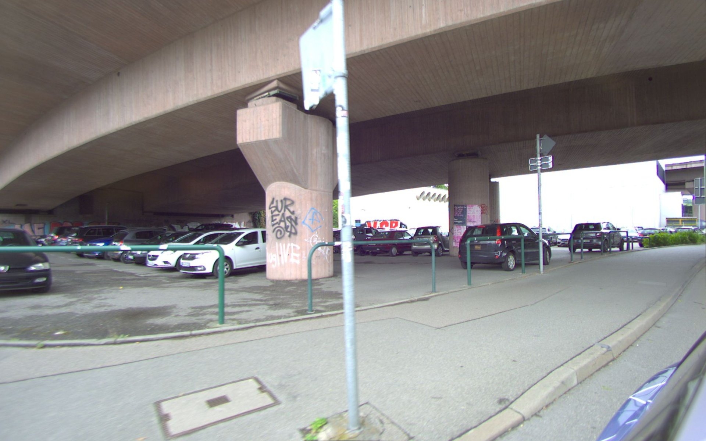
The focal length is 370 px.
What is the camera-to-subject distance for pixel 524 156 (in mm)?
20137

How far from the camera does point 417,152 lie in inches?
740

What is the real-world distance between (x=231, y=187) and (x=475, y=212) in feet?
56.0

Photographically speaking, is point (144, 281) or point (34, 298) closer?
point (34, 298)

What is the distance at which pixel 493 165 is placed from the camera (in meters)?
22.0

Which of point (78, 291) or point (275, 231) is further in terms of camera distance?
point (275, 231)

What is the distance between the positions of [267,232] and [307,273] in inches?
67.7

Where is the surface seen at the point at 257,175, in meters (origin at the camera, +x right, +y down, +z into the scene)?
(-2.58, -1.11, 10.37)

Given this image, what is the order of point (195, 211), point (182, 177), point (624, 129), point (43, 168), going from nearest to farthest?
point (624, 129)
point (43, 168)
point (182, 177)
point (195, 211)

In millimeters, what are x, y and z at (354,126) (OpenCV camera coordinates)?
(42, -603, 2555)

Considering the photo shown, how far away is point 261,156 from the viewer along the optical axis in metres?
9.80

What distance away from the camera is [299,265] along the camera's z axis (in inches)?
395

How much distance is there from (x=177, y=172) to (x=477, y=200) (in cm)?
2425

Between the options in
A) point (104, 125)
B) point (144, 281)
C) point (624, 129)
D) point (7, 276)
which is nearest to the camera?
point (7, 276)

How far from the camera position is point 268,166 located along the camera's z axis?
32.7 ft

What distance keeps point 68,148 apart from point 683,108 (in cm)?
2497

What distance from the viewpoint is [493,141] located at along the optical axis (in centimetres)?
1728

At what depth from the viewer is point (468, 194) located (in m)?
17.7

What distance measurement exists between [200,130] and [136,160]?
559cm

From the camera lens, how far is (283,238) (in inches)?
397

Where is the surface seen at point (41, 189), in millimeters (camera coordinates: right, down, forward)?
(-19396, -1646, 23087)

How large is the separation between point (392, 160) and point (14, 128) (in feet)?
62.3

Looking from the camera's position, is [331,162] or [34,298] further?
[331,162]
